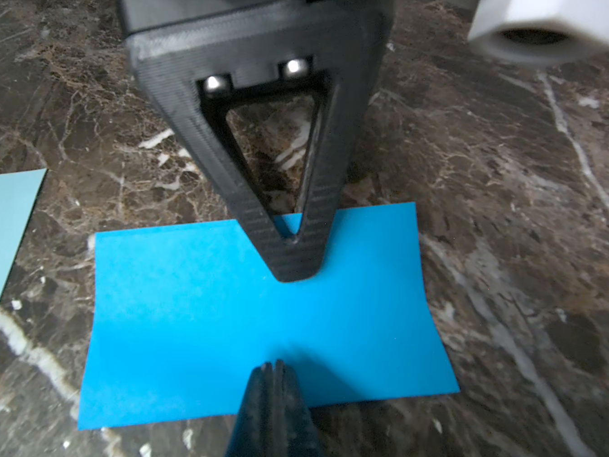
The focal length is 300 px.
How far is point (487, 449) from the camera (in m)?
0.089
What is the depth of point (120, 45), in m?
0.210
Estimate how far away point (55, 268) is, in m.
0.129
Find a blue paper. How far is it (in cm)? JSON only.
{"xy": [196, 313], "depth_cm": 10.3}
